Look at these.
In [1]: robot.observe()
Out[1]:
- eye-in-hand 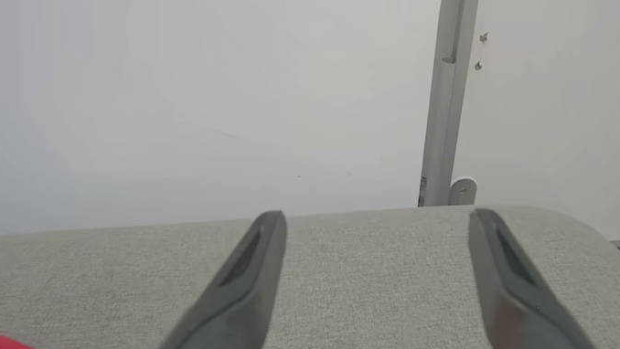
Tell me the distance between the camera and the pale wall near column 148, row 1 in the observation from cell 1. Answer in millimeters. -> 460 mm
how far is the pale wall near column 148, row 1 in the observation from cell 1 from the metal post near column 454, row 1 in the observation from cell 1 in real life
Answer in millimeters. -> 337 mm
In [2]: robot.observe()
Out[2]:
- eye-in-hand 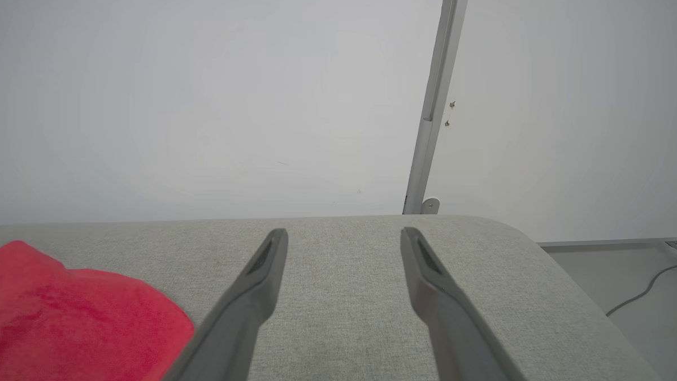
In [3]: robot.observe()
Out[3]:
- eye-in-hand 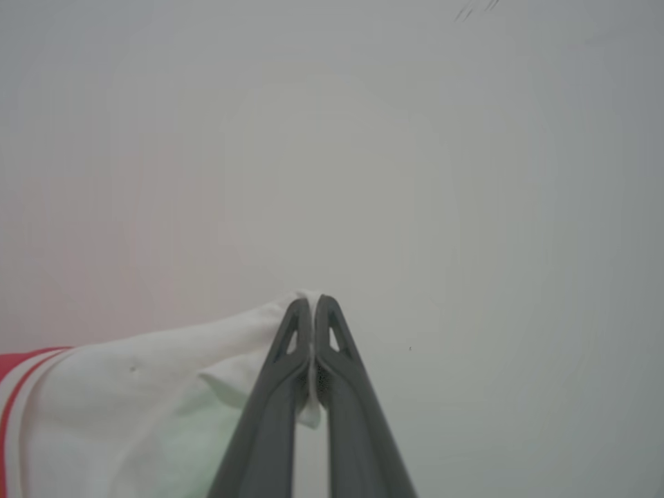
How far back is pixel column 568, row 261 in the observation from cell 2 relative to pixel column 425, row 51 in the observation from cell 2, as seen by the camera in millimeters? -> 328 mm
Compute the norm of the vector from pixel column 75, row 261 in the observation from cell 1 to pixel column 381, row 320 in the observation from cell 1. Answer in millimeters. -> 251 mm
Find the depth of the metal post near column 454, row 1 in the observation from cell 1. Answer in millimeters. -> 507 mm
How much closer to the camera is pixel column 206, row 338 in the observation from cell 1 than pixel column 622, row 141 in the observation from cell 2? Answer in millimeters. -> 530 mm
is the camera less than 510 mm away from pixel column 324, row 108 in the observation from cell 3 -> yes
